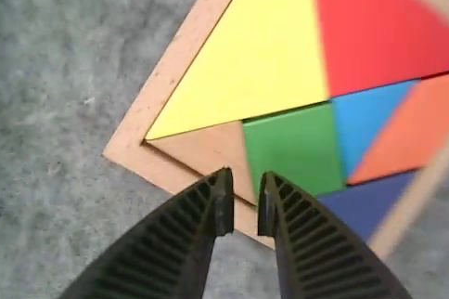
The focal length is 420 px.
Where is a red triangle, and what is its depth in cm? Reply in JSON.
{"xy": [384, 38], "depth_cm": 18.4}
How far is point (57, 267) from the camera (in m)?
0.172
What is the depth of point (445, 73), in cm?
19.3
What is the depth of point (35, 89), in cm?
16.1
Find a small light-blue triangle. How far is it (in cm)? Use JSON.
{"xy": [362, 112], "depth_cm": 18.6}
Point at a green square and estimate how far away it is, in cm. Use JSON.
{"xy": [293, 144], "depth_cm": 18.1}
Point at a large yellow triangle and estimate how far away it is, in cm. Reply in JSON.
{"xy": [259, 65], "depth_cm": 17.5}
